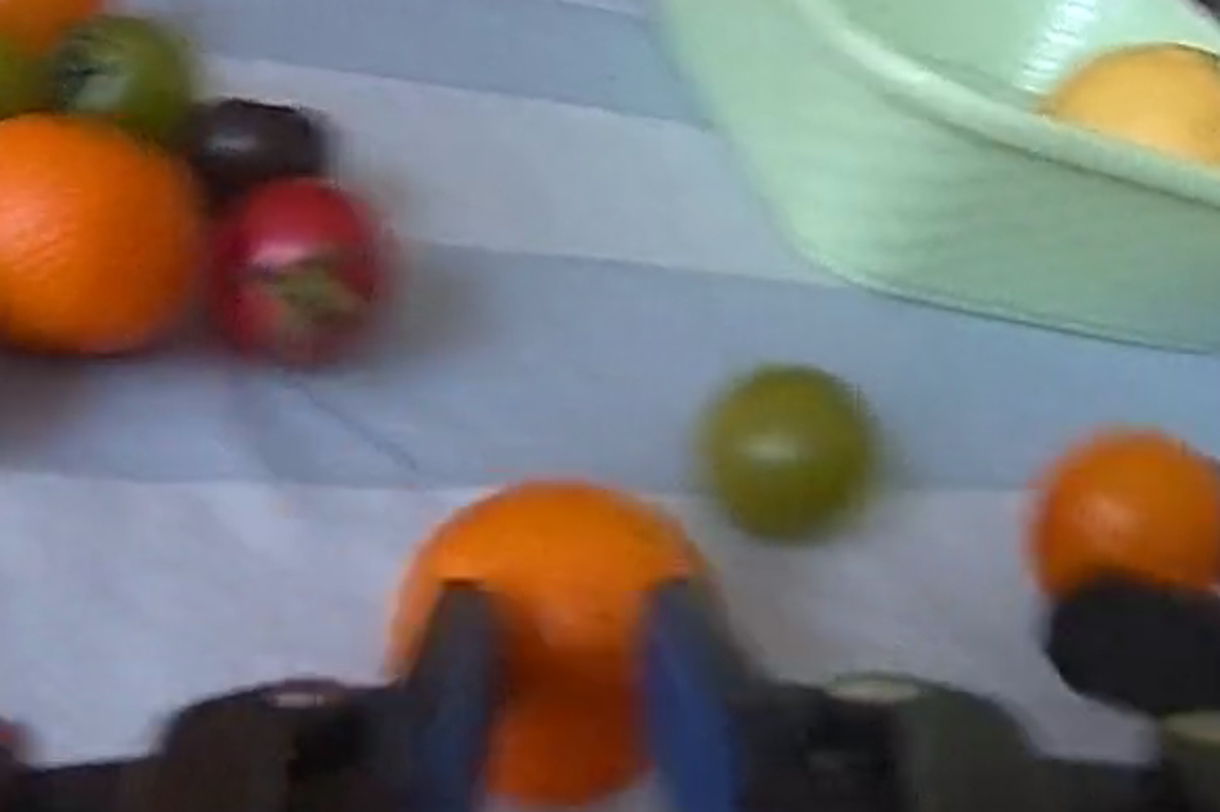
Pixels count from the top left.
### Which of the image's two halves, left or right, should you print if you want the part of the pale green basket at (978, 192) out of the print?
left

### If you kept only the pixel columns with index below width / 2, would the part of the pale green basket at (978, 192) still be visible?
no

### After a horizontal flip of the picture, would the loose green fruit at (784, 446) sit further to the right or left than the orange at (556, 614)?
left

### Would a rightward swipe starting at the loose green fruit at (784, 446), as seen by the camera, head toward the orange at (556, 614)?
no

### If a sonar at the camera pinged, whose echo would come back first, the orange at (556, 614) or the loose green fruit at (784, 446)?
the orange

